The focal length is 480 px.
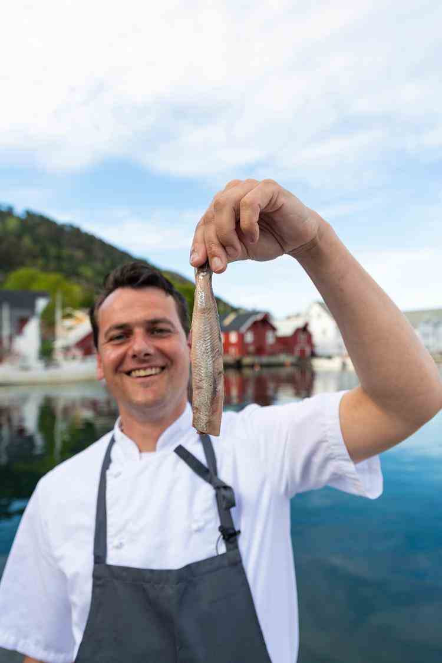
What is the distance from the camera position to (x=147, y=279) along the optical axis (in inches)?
116

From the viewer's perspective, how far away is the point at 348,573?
780cm

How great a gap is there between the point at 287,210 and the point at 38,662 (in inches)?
118

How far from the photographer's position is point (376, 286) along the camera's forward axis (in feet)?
7.43

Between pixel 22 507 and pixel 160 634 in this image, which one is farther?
pixel 22 507

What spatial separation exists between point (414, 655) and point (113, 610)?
505 cm

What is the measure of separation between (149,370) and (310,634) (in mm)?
5414

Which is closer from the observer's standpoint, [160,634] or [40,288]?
[160,634]

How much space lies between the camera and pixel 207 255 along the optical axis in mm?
1727

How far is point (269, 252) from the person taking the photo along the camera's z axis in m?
2.09

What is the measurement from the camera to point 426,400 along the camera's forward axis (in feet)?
7.64

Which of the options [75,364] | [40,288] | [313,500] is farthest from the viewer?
[40,288]

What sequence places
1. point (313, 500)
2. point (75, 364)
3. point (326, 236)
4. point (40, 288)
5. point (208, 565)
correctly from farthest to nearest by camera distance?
point (40, 288) > point (75, 364) > point (313, 500) > point (208, 565) > point (326, 236)

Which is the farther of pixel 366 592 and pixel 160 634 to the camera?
pixel 366 592

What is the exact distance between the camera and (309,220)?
203 centimetres

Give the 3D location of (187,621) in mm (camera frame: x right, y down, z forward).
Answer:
(-170, 1479, 2455)

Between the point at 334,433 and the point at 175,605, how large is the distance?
1201mm

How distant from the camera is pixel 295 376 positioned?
170ft

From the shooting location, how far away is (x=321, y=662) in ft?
19.0

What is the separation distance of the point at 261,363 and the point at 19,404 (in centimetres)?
3616

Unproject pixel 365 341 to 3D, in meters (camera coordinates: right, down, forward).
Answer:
(0.68, 0.05, 2.26)

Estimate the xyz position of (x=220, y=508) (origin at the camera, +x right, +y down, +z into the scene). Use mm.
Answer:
(-5, 959, 2604)

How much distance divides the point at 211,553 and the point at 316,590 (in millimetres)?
5682
